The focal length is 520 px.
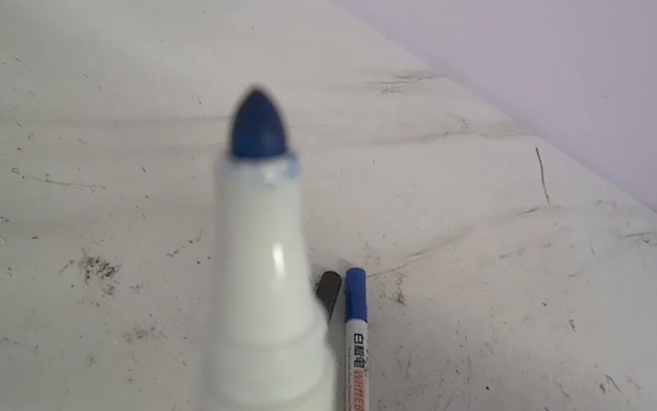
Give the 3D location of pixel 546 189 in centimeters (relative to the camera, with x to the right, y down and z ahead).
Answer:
(22.6, -1.3, 58.5)

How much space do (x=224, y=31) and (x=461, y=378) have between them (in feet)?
0.952

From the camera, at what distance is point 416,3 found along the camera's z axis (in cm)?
50.3

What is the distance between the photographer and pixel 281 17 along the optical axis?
438 millimetres

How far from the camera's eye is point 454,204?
47.0cm

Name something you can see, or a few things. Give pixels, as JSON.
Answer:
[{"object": "white pen", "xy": [258, 300]}]

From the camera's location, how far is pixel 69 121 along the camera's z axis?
0.280m

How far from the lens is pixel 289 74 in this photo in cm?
41.2

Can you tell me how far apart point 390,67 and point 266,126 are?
1.545 feet

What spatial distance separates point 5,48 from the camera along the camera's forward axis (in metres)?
0.276

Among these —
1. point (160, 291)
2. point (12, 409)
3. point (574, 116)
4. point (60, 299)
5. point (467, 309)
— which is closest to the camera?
point (12, 409)

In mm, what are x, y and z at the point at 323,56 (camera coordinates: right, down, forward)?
(-8, -115, 450)

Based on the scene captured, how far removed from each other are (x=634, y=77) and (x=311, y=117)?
36.8cm

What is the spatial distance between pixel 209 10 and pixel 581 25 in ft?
1.149

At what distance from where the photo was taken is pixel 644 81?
1.901ft

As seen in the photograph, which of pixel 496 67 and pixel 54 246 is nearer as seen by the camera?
pixel 54 246

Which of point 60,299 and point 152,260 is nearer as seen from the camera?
point 60,299

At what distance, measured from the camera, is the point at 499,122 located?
590 millimetres
